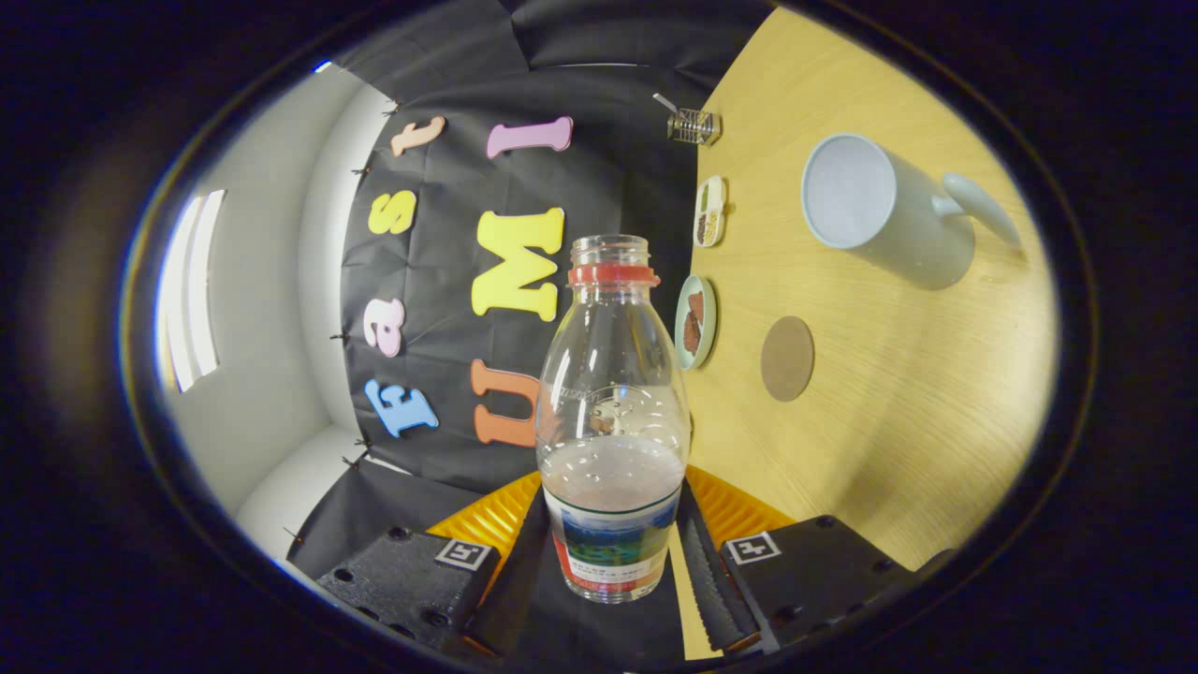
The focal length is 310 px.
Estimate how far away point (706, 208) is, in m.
0.584
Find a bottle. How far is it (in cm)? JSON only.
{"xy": [613, 413], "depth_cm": 9.6}
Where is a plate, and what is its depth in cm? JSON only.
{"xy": [708, 197], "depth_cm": 56.6}
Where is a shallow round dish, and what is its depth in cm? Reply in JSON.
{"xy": [696, 284], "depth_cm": 58.9}
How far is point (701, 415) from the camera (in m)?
0.598
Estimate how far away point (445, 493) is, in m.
0.942
